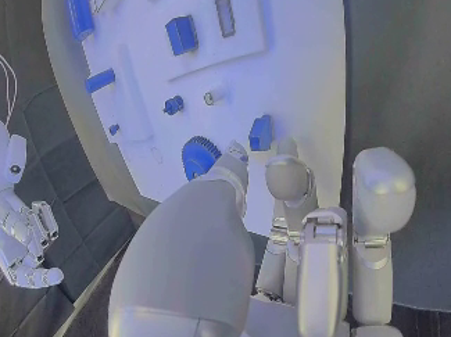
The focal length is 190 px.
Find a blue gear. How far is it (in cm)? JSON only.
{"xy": [199, 154], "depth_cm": 18.6}
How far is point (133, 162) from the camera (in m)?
0.312
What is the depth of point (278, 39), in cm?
10.9
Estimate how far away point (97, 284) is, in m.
0.852
